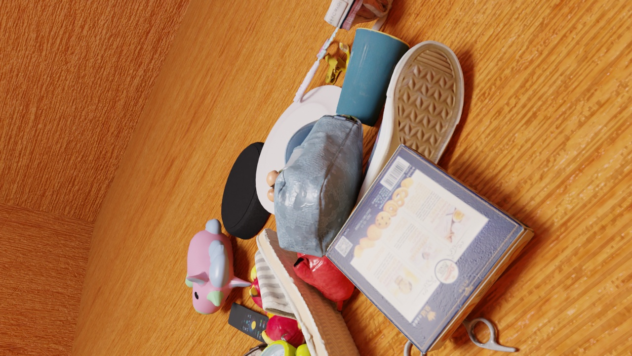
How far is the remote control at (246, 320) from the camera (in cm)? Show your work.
Opposite edges: (229, 313), (265, 328)
True span parallel to the image plane ≈ 6.8 cm
Span in the image = √((265 - 229)² + (328 - 313)²) = 39 px
Focal length ≈ 450 px
Distance from the camera = focal length · true span / span in the image = 450 · 6.8 / 39 = 78.5 cm
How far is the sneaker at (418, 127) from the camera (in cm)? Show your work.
Opposite edges: (445, 45), (358, 201)
True span parallel to the image plane ≈ 21.2 cm
Span in the image = √((445 - 358)² + (201 - 45)²) = 179 px
Distance from the camera = focal length · true span / span in the image = 450 · 21.2 / 179 = 53.3 cm
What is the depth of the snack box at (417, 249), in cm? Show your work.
Opposite edges: (468, 188), (376, 307)
True span parallel to the image plane ≈ 14.7 cm
Span in the image = √((468 - 376)² + (307 - 188)²) = 150 px
Distance from the camera = focal length · true span / span in the image = 450 · 14.7 / 150 = 44.1 cm
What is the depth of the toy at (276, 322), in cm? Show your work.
Opposite edges: (250, 272), (304, 344)
True span parallel to the image plane ≈ 12.7 cm
Span in the image = √((304 - 250)² + (344 - 272)²) = 90 px
Distance from the camera = focal length · true span / span in the image = 450 · 12.7 / 90 = 63.5 cm
